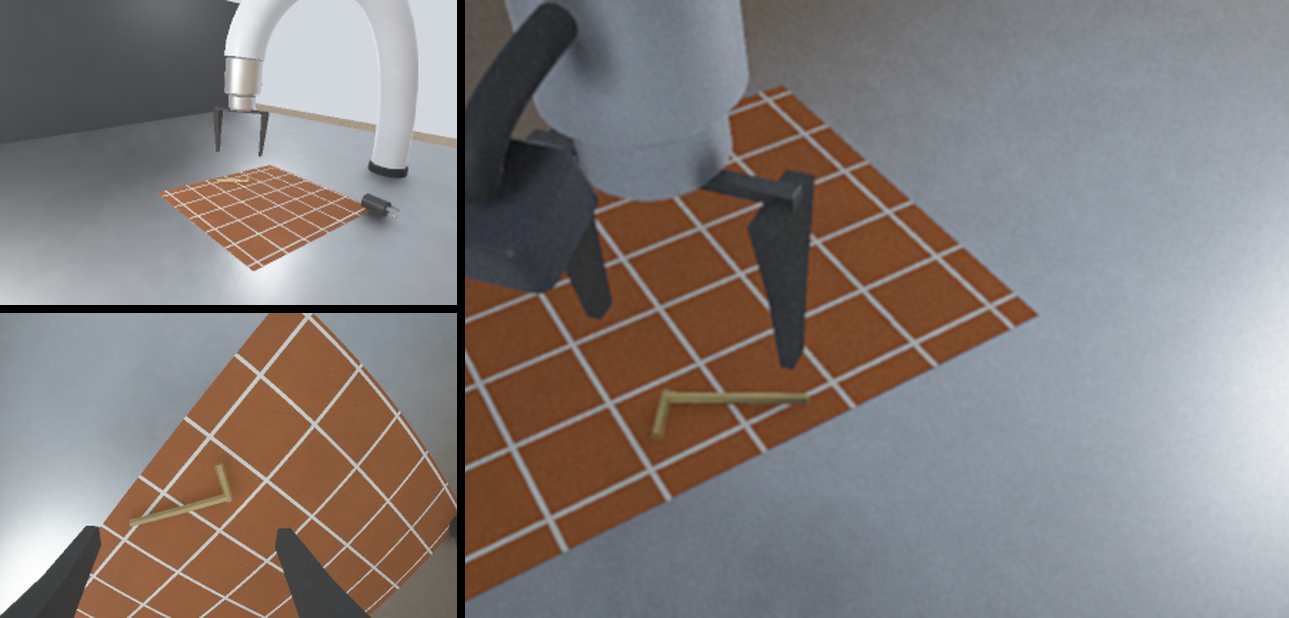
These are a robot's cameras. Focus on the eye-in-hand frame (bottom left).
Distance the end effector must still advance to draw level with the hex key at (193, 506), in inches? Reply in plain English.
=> The approach-axis offset between the TCP and the hex key at (193, 506) is 2.1 inches.
